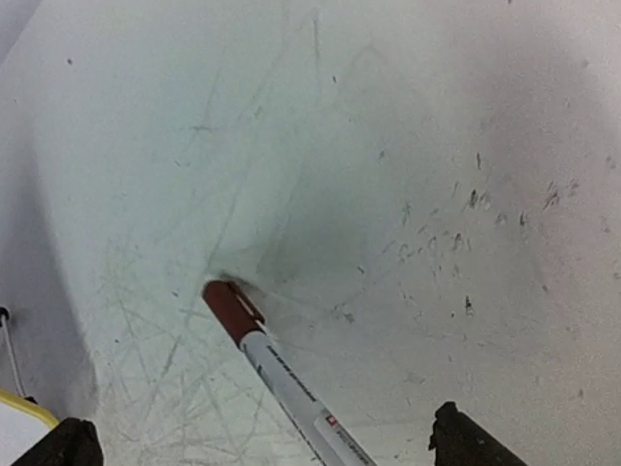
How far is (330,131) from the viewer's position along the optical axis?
18.4 cm

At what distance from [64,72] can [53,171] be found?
0.306 feet

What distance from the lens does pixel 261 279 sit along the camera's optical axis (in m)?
0.19

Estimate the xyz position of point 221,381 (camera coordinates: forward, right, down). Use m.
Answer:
(0.197, -0.039, 0.068)

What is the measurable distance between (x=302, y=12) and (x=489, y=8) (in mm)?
89

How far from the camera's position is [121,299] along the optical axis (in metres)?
0.24

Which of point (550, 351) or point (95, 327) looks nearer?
point (550, 351)

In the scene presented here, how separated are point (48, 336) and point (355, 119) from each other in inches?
10.46

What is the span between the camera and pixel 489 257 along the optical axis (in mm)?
145

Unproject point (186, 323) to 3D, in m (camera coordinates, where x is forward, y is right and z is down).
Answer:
(0.214, -0.060, 0.045)

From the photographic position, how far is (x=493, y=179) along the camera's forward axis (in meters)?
0.15

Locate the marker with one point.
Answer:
[299, 401]

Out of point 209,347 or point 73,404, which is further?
point 73,404

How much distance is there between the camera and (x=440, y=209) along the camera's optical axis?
15.6cm

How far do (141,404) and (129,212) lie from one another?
11.0 centimetres

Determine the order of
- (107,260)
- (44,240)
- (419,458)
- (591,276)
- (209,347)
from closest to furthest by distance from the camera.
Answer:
1. (591,276)
2. (419,458)
3. (209,347)
4. (107,260)
5. (44,240)

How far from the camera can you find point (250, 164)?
20.4cm

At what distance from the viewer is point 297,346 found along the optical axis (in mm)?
180
